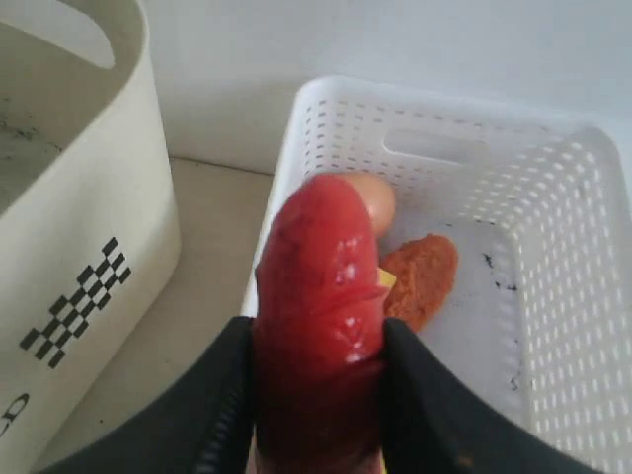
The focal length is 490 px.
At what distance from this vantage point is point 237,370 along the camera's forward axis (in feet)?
0.290

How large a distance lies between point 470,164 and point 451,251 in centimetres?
4.7

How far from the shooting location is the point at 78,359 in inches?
7.76

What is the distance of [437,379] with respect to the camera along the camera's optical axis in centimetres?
8.3

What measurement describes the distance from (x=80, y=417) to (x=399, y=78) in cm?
21.5

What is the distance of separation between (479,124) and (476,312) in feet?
0.333

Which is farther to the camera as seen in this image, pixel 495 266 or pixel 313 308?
pixel 495 266

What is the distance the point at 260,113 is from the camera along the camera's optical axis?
25.9 cm

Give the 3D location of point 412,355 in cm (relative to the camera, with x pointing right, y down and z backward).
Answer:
(1.8, 2.6, -9.0)

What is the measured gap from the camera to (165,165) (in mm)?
203

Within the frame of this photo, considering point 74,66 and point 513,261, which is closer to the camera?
point 74,66

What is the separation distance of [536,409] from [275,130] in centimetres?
19.3

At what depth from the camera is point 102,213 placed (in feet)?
0.526

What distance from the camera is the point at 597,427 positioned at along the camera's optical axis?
19.1 cm

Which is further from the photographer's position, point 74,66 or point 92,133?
point 74,66

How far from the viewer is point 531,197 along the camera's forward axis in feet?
0.863

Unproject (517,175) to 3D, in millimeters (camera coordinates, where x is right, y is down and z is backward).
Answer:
(106, -22, -255)

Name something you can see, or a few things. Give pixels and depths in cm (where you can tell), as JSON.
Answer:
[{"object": "cream bin", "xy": [68, 226], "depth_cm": 14.5}, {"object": "egg", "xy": [374, 196], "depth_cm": 25.7}, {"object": "mesh basket", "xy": [553, 296]}, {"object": "red sausage", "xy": [319, 296], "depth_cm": 8.9}]
